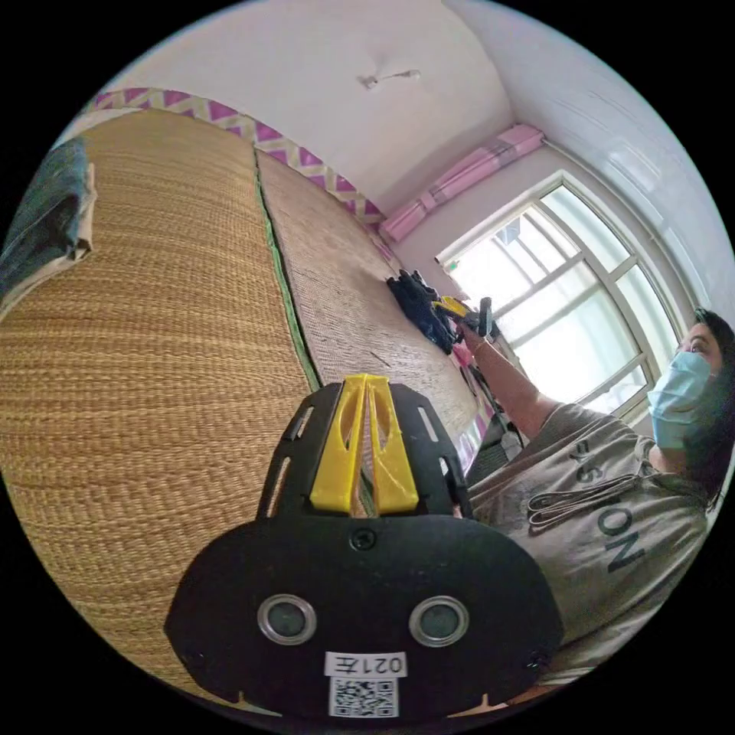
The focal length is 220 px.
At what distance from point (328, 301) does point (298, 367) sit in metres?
0.314

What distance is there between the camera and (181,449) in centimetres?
18.0

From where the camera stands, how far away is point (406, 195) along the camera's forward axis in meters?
2.468

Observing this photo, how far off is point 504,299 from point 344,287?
2518 millimetres

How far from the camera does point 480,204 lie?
214.6 cm

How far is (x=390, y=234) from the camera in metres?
2.673

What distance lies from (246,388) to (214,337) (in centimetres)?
9.7

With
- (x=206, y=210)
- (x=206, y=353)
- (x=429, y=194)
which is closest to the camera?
(x=206, y=353)

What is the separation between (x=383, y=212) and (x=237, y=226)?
3.017 metres

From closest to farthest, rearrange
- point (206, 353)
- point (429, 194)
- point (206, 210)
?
point (206, 353) < point (206, 210) < point (429, 194)

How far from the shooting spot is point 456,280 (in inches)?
103.32

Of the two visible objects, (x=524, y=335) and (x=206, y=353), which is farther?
(x=524, y=335)

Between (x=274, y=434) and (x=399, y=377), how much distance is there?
0.502 metres

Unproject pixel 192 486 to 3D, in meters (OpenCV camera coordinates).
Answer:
(-0.192, 0.122, 0.169)

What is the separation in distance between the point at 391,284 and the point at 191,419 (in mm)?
1347

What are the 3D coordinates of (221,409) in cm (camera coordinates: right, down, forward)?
(-19.4, 4.7, 24.4)

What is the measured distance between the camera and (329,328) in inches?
21.65

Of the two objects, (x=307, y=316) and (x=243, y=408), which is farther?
(x=307, y=316)

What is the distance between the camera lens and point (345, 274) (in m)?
0.874

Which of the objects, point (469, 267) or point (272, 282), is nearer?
point (272, 282)

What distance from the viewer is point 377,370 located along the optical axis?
2.038 feet

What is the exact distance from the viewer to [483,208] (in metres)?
2.139

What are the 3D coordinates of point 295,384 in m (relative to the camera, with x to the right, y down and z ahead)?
(-0.130, 0.018, 0.368)
